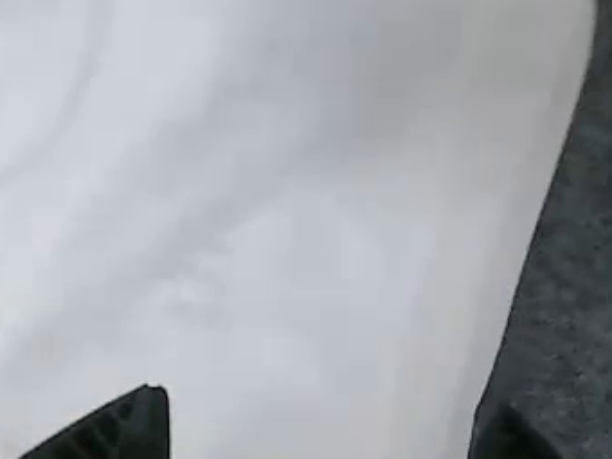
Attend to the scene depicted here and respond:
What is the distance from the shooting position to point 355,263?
19.3 centimetres

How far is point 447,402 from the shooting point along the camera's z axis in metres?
0.206

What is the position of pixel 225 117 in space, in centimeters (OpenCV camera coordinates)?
(-1.8, -2.5, 18.0)

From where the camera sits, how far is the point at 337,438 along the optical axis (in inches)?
8.14

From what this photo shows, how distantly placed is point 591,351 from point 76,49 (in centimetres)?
14.1

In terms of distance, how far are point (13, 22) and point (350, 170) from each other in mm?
80

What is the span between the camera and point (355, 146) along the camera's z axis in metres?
0.185

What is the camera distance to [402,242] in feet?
0.632

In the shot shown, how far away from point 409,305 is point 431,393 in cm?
2.5

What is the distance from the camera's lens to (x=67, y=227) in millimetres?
184

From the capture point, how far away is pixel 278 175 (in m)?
0.185

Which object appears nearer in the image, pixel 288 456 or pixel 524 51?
pixel 524 51

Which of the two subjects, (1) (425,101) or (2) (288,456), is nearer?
(1) (425,101)

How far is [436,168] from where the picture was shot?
0.188 meters

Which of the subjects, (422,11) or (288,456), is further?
(288,456)

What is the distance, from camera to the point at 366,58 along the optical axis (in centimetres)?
18.0

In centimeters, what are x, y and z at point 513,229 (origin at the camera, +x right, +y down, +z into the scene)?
(4.8, 0.0, 19.4)

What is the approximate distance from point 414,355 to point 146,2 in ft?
0.340

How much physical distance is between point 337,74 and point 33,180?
72 mm

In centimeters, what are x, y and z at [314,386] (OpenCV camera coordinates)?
(0.2, 3.9, 20.2)

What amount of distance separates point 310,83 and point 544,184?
58 millimetres
